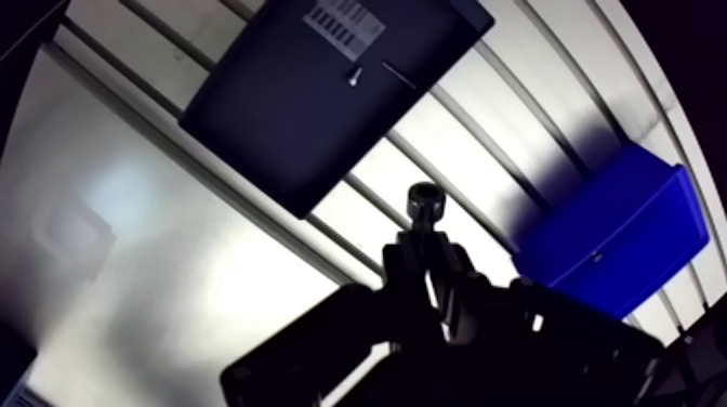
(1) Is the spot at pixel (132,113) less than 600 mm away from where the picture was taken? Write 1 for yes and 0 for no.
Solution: 1
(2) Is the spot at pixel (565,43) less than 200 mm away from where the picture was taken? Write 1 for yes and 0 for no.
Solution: 0
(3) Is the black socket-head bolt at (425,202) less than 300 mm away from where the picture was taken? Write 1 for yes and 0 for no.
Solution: 1
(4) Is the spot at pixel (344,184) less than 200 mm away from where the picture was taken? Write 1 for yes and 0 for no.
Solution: 0
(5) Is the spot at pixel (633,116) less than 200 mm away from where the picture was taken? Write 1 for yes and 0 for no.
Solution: 0
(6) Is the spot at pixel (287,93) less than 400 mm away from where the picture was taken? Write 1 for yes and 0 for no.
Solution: 1
